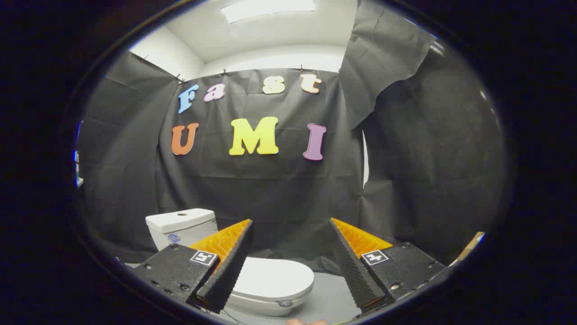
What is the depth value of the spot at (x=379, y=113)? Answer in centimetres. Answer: 65.1
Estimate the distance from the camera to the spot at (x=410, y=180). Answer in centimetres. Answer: 48.6
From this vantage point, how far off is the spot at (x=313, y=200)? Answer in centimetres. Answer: 110.1
